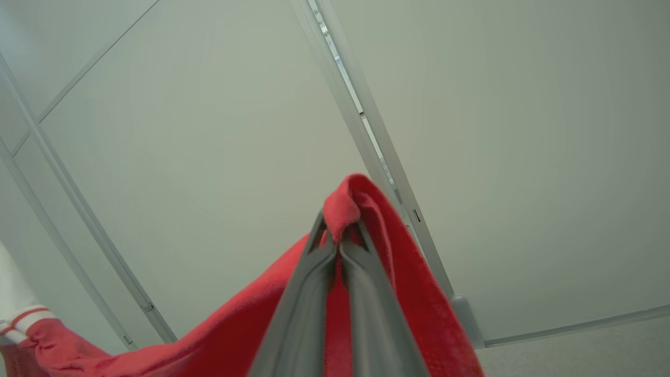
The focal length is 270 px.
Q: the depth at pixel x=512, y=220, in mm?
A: about 493 mm
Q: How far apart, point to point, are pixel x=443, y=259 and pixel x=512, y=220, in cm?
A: about 14.6 cm
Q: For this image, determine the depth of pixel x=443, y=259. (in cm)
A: about 55.0 cm
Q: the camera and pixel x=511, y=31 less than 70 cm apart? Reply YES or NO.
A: YES
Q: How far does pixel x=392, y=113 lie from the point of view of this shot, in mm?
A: about 527 mm
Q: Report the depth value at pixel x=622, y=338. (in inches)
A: about 12.6 in
